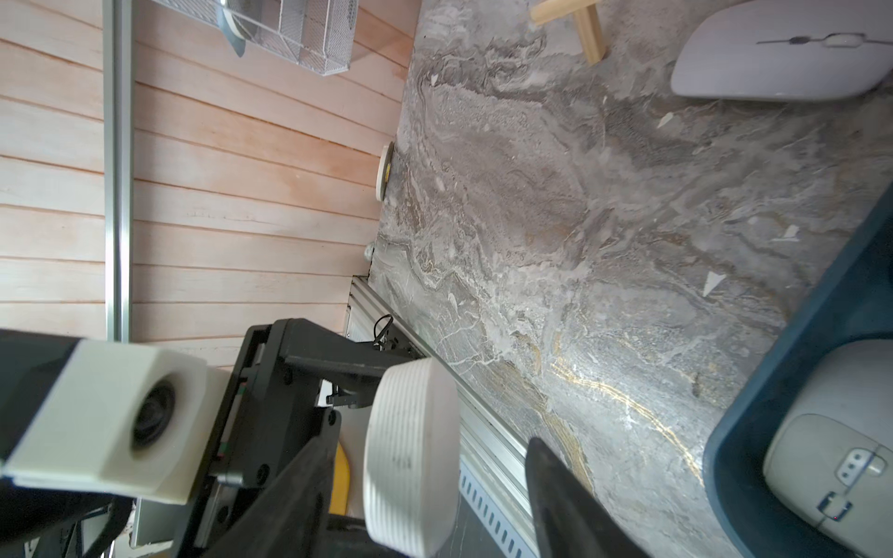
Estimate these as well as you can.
- The white mouse at [770, 49] - right of the hand or not?
- Yes
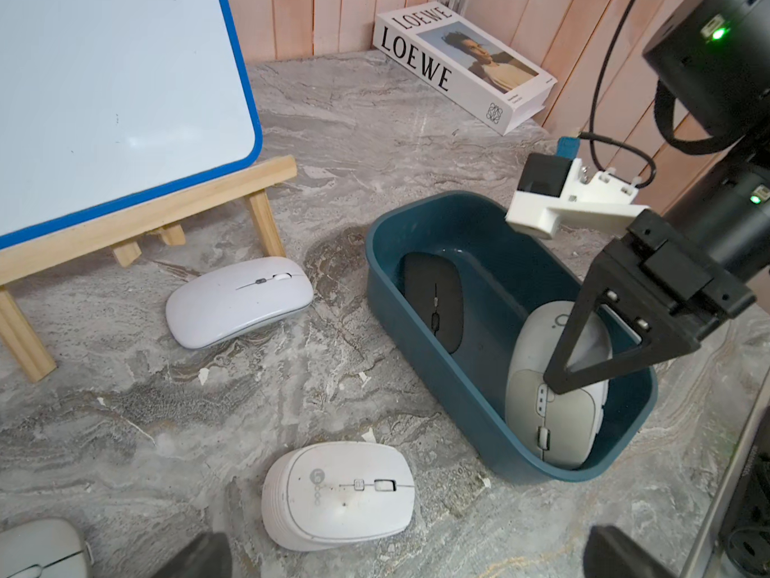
- The white mouse at [254, 293] - right of the hand or not?
- No
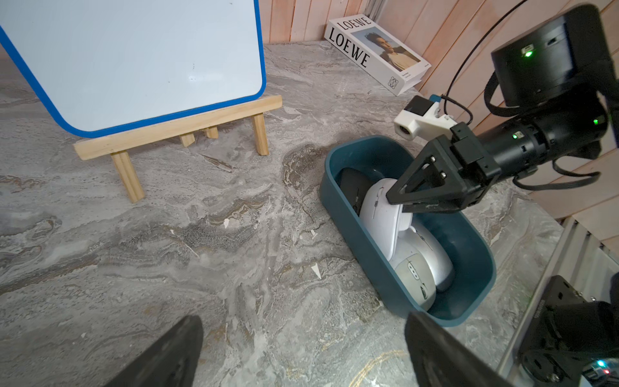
- The storage box at [375, 155] - right of the hand or not?
- Yes
